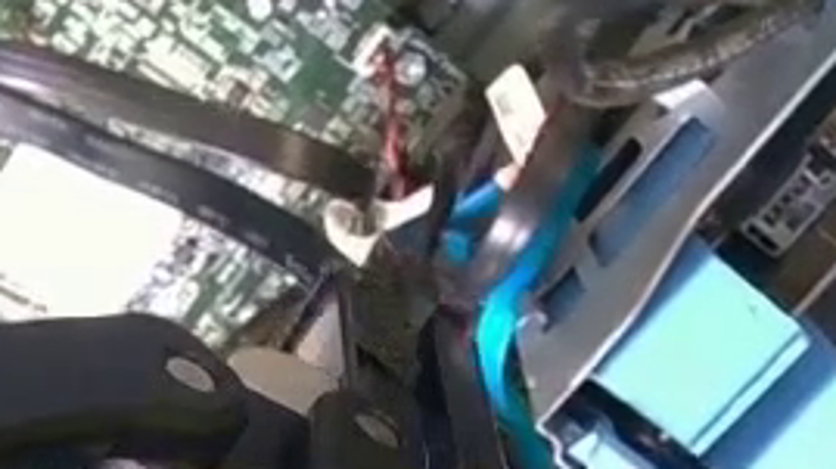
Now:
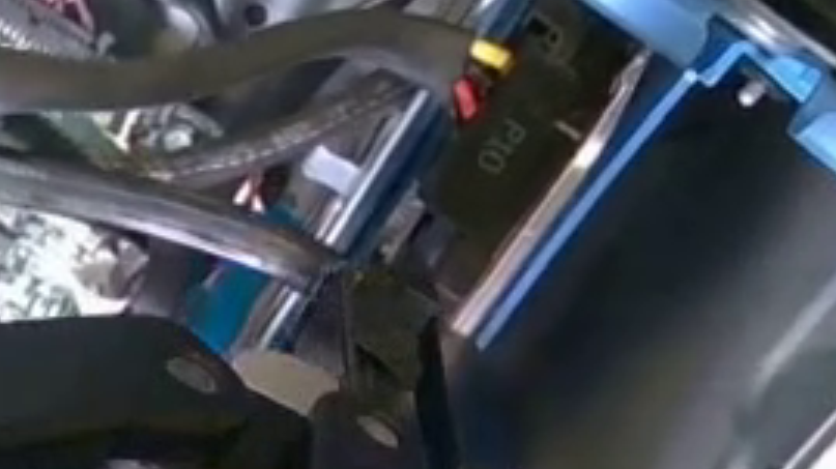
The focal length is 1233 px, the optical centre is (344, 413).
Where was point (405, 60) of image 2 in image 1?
out of view
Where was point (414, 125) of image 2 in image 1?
out of view
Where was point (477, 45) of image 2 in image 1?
out of view
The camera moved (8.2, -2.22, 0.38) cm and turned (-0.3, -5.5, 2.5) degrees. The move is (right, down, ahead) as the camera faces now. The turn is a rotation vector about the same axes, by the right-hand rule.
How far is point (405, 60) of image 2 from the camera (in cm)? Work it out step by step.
Match in image 1: out of view, so can't triangulate
Estimated depth ≈ 15.2 cm
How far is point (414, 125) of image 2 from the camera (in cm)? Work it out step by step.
Match in image 1: out of view, so can't triangulate
Estimated depth ≈ 16.6 cm
